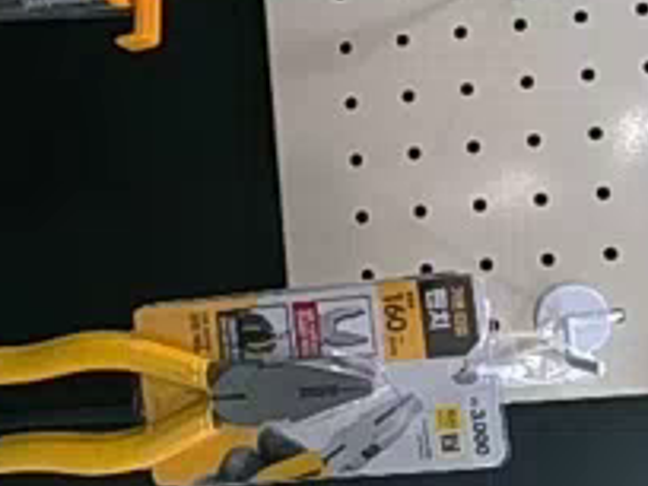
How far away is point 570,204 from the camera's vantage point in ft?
1.090

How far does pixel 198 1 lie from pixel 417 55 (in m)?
0.126

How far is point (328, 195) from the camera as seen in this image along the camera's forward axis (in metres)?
0.347

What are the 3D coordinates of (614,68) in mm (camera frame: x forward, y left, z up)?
(330, -140, 85)

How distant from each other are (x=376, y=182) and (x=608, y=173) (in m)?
0.110

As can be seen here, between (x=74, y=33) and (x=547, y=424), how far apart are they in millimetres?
332

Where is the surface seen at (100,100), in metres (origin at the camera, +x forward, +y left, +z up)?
(0.380, 0.126, 0.081)

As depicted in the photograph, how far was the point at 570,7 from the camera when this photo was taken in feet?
1.093

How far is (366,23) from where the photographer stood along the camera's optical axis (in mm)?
345

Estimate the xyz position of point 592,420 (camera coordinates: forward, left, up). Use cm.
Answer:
(35.7, -13.5, -9.0)

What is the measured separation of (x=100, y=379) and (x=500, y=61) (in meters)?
0.273

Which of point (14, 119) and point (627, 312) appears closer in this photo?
point (627, 312)

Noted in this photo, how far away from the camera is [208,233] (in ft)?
1.223

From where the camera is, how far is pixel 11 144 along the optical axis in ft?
1.269

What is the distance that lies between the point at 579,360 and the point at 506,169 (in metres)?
0.117

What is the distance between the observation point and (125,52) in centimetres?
37.8

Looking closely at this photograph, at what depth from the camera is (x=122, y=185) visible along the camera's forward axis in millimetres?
379

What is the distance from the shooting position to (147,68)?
14.80 inches

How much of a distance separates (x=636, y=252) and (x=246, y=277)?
194 millimetres

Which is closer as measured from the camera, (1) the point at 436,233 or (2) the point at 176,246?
(1) the point at 436,233

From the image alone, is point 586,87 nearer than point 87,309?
Yes
